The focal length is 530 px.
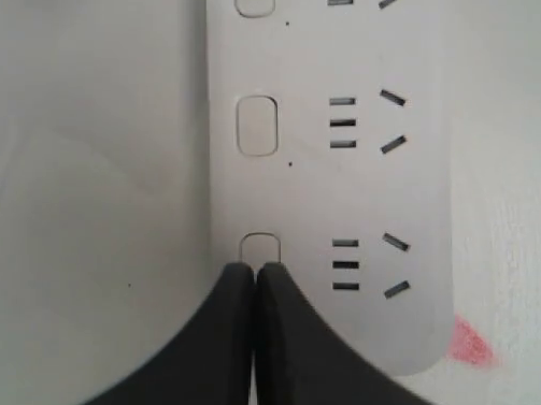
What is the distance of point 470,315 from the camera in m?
0.187

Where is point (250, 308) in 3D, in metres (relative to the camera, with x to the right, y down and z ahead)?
(-0.004, 0.019, 0.097)

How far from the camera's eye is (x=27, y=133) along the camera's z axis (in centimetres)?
20.4

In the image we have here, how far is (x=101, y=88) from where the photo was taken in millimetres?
199

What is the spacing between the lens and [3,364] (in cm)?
20.8

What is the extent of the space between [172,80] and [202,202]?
0.155ft

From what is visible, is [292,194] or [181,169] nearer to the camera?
[292,194]

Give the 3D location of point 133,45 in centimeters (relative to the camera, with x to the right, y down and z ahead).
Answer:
(-5.2, -6.0, 19.7)

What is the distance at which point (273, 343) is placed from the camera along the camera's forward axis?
83mm

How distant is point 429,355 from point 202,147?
103 millimetres

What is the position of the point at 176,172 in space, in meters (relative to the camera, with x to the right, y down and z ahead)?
(-0.035, -0.011, 0.197)

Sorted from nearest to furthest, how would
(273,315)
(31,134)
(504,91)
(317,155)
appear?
(273,315) → (317,155) → (504,91) → (31,134)

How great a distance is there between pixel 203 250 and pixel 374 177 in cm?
7.3

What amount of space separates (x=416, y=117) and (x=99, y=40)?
122 mm

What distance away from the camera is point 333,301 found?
0.507 feet

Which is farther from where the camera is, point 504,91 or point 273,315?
point 504,91

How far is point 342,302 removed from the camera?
0.154 m

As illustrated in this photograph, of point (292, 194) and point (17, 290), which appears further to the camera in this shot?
point (17, 290)

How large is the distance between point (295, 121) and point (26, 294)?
0.128 metres

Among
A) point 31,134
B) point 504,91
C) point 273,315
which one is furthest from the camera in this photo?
point 31,134

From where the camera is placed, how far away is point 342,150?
0.156 meters

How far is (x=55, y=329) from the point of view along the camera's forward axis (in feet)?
0.672

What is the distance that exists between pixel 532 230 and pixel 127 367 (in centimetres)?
15.2
